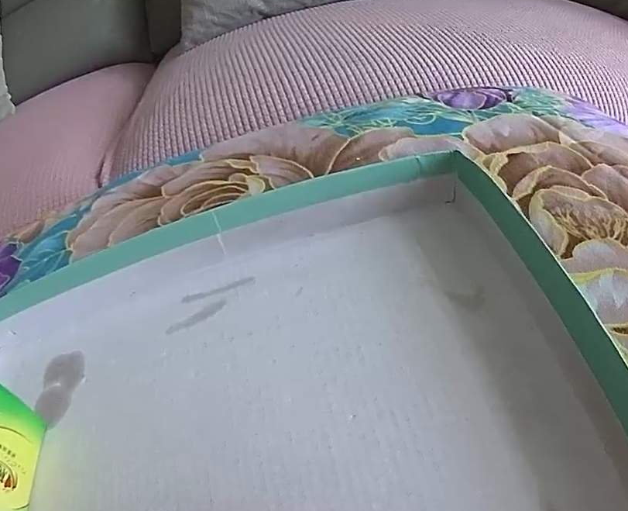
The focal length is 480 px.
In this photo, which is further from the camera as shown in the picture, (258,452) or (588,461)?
(258,452)

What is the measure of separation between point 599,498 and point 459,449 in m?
0.05

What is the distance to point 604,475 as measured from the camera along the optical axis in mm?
123

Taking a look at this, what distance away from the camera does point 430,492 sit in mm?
135

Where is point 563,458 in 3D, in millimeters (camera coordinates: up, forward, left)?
(-65, 132, -83)

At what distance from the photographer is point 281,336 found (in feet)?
0.64

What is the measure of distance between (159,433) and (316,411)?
0.213ft

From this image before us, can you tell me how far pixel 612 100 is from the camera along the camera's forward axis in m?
0.42

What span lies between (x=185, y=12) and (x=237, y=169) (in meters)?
0.49

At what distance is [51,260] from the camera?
0.29m

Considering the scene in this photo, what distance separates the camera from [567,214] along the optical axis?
8.51 inches

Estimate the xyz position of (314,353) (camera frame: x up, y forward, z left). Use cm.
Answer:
(-3.8, 18.6, 0.0)

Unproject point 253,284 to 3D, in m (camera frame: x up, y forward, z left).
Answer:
(-0.013, 0.223, 0.028)

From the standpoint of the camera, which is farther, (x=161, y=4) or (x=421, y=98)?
(x=161, y=4)

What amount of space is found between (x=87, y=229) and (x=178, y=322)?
0.465ft

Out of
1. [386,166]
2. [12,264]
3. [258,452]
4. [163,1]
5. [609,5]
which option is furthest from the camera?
[163,1]

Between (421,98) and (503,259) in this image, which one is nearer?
(503,259)

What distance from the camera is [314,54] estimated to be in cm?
47.6

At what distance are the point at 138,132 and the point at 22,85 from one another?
50.9 centimetres

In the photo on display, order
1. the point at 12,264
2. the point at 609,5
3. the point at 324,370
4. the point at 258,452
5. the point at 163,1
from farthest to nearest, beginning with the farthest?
1. the point at 163,1
2. the point at 609,5
3. the point at 12,264
4. the point at 324,370
5. the point at 258,452

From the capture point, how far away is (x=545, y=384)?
154mm

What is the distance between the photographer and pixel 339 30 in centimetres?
52.4

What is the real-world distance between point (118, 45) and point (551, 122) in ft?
2.64
